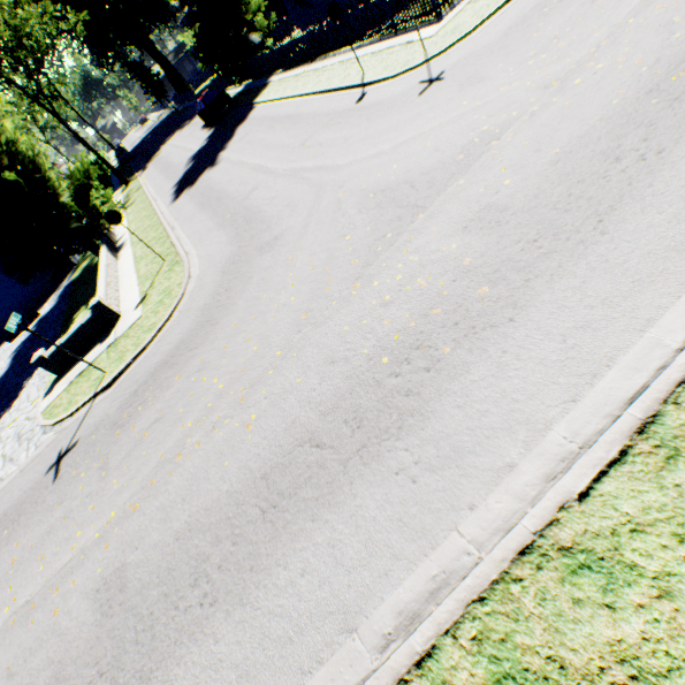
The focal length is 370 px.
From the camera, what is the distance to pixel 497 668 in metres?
2.84

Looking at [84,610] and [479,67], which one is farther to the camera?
[479,67]

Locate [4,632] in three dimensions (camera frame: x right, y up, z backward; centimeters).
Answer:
(-571, -488, -619)

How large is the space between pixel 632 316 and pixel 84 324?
13.9m

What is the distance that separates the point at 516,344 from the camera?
14.3 ft

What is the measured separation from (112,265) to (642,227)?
1812 centimetres

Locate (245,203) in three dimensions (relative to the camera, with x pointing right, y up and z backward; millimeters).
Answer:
(-3357, 4822, -12523)

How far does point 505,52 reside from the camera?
868cm

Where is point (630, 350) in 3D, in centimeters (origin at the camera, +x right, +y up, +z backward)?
(282, -7, -370)

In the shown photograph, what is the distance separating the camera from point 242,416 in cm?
616

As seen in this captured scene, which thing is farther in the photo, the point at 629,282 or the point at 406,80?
the point at 406,80

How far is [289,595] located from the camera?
4063mm

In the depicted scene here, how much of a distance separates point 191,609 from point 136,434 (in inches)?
162

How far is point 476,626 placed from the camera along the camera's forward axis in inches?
119

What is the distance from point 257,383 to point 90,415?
581 centimetres

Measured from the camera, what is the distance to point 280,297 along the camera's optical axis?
7.68 meters

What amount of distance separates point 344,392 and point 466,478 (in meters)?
2.04

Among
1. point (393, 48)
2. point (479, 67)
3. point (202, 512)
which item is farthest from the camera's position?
point (393, 48)

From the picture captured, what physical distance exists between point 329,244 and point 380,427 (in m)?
4.57

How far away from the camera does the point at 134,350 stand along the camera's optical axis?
9.98 meters

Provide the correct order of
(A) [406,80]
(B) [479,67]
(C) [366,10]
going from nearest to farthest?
1. (B) [479,67]
2. (A) [406,80]
3. (C) [366,10]

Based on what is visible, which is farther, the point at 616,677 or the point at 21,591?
the point at 21,591

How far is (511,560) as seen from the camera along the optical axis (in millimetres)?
3154
